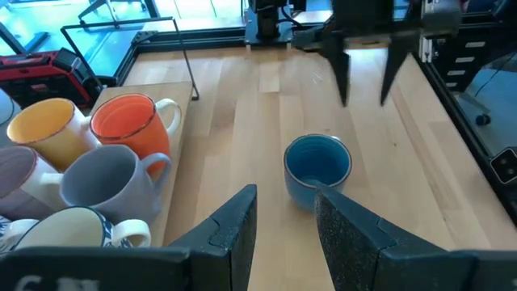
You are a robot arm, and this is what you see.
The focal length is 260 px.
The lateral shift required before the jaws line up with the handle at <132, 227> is 141 mm to the left.
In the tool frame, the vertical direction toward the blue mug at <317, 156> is down.
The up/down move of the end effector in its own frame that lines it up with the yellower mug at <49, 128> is 45 mm down.
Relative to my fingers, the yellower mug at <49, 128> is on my left.
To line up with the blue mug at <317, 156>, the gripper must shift right.
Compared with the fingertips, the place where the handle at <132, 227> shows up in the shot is lower.
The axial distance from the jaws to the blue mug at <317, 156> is 266 mm.
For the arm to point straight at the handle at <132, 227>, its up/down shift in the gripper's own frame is 109 mm down.
